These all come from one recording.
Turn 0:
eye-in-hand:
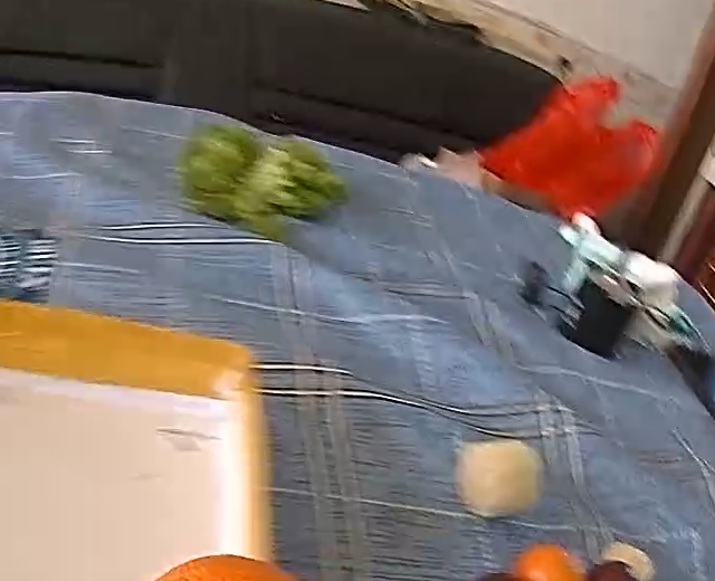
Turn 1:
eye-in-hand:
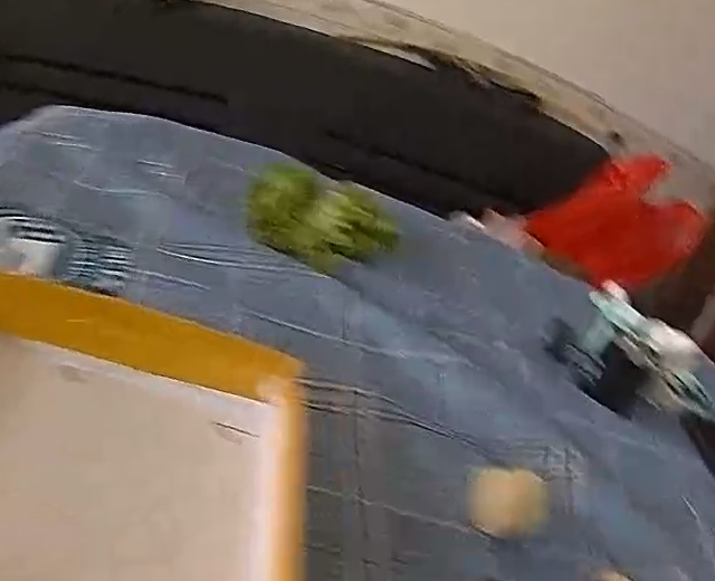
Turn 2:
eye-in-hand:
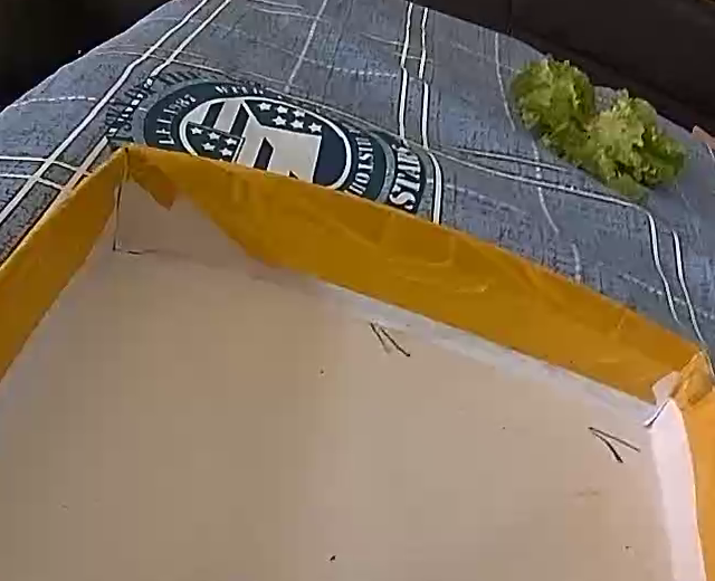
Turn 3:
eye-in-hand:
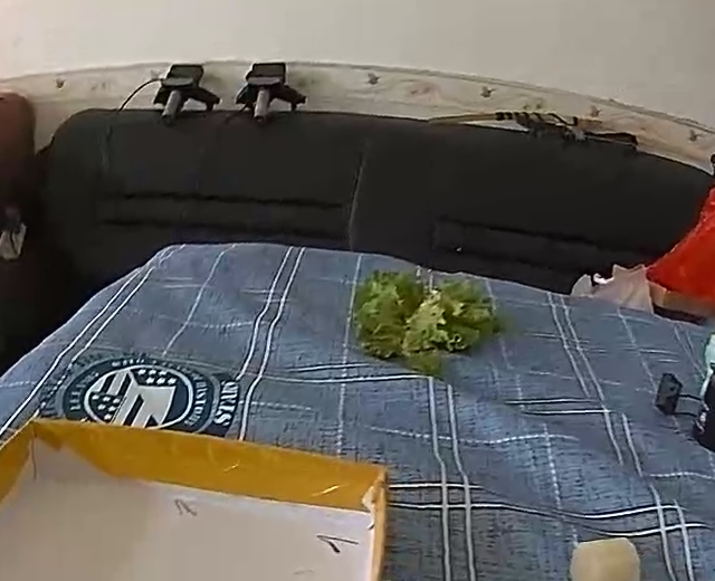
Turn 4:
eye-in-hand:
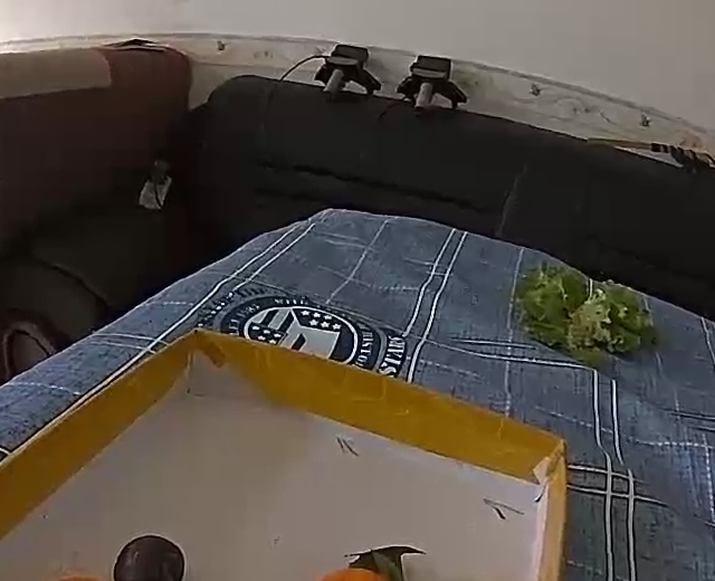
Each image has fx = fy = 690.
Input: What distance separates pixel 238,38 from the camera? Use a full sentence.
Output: The camera is separated from pixel 238,38 by 75.2 inches.
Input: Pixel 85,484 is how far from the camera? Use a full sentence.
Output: Seen from the camera, pixel 85,484 lies at a depth of 11.9 inches.
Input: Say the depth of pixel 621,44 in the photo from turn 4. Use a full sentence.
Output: The distance from the camera to pixel 621,44 in the photo from turn 4 is 64.4 inches.
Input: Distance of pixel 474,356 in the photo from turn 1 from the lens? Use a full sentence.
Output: Pixel 474,356 in the photo from turn 1 sits 21.0 inches from the camera.
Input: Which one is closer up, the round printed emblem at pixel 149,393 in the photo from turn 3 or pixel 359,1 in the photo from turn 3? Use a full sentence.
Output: Looking at the round printed emblem at pixel 149,393 in the photo from turn 3 and pixel 359,1 in the photo from turn 3, the camera sits closer to the round printed emblem at pixel 149,393 in the photo from turn 3.
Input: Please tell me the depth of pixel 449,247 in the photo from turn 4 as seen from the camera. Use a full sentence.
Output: Along the camera's viewing axis, pixel 449,247 in the photo from turn 4 is 30.3 inches out.
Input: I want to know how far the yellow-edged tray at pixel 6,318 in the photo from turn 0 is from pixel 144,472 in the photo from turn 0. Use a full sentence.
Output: The 3D distance between the yellow-edged tray at pixel 6,318 in the photo from turn 0 and pixel 144,472 in the photo from turn 0 comes to 3.9 inches.
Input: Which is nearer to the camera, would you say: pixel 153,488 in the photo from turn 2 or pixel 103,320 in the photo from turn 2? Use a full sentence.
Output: Of pixel 153,488 in the photo from turn 2 and pixel 103,320 in the photo from turn 2, the shallower in depth is pixel 153,488 in the photo from turn 2.
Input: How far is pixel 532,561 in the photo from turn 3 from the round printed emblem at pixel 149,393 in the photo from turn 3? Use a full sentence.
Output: The real-world distance between pixel 532,561 in the photo from turn 3 and the round printed emblem at pixel 149,393 in the photo from turn 3 is approximately 12.1 inches.
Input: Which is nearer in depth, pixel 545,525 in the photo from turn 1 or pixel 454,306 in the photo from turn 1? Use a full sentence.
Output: Looking at pixel 545,525 in the photo from turn 1 and pixel 454,306 in the photo from turn 1, the camera sits closer to pixel 545,525 in the photo from turn 1.
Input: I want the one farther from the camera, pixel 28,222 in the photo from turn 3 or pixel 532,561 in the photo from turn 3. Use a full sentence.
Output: Looking at pixel 28,222 in the photo from turn 3 and pixel 532,561 in the photo from turn 3, the one further back is pixel 28,222 in the photo from turn 3.
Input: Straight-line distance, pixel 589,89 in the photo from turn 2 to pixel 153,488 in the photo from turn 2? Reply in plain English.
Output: Straight-line distance, pixel 589,89 in the photo from turn 2 to pixel 153,488 in the photo from turn 2: 18.9 inches.
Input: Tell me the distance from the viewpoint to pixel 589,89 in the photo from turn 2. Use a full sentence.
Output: Pixel 589,89 in the photo from turn 2 lies at roughly 20.5 inches from the camera.
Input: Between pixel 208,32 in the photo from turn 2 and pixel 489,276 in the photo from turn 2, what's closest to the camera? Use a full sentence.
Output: The nearer to the camera, of pixel 208,32 in the photo from turn 2 and pixel 489,276 in the photo from turn 2, is pixel 489,276 in the photo from turn 2.
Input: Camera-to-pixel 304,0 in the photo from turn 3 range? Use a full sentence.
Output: Looking through the camera, pixel 304,0 in the photo from turn 3 is about 68.0 inches away.
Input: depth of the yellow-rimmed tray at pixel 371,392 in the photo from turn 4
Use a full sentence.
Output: The distance between the lens and the yellow-rimmed tray at pixel 371,392 in the photo from turn 4 is 15.2 inches.
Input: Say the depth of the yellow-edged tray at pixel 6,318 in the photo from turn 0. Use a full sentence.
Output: The yellow-edged tray at pixel 6,318 in the photo from turn 0 is at a depth of 11.4 inches.
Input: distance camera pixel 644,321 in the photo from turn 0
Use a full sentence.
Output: Measured from the camera, pixel 644,321 in the photo from turn 0 is 23.3 inches away.
